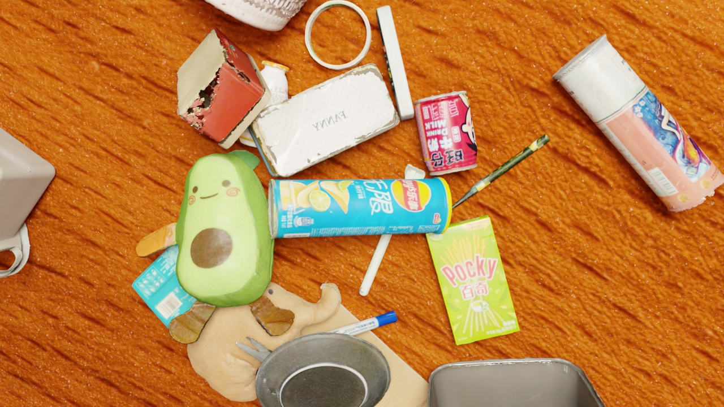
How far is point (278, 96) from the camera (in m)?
0.636
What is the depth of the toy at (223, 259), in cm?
64.8
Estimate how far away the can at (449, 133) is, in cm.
63.9
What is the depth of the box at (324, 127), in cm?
62.9
